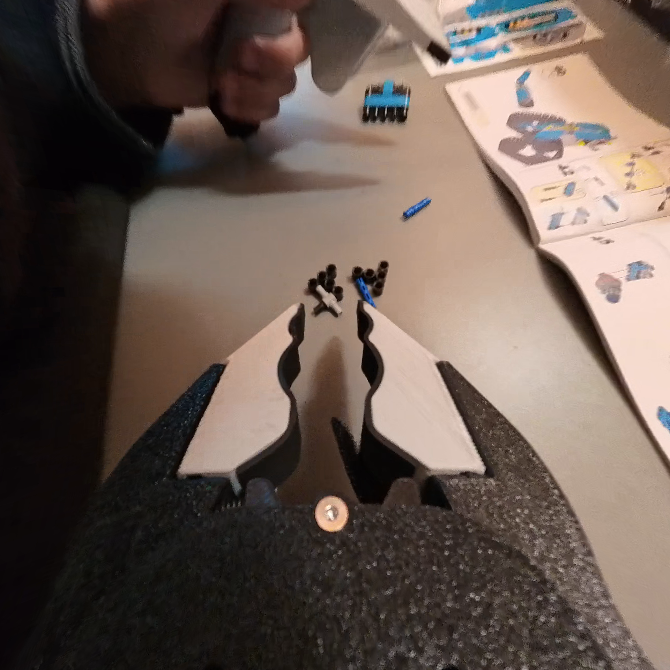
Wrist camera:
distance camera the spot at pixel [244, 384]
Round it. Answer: 9 cm
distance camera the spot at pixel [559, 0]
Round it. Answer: 29 cm
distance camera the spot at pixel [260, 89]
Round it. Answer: 20 cm
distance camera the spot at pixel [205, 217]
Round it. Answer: 23 cm
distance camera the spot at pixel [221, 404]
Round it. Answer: 8 cm
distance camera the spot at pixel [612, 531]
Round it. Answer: 13 cm
